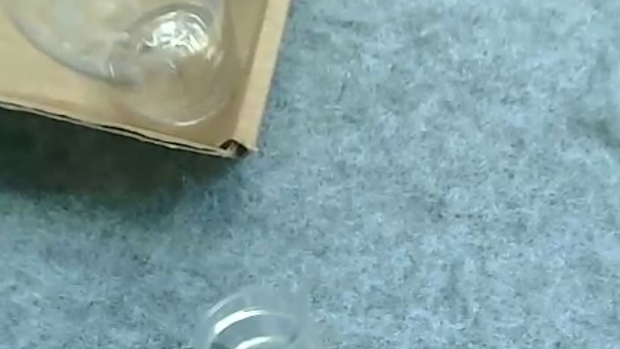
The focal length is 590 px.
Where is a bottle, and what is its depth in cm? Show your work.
Location: (119, 3)
Edge pixels: (19, 27), (230, 27)
Apparent span = 230 − 19 = 211 px
True span ≈ 6.4 cm
Distance = focal length × true span ÷ apparent span = 590 × 6.4 ÷ 211 = 17.9 cm
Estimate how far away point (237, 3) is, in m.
0.185
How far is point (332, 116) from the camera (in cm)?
19.3
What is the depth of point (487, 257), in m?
0.202
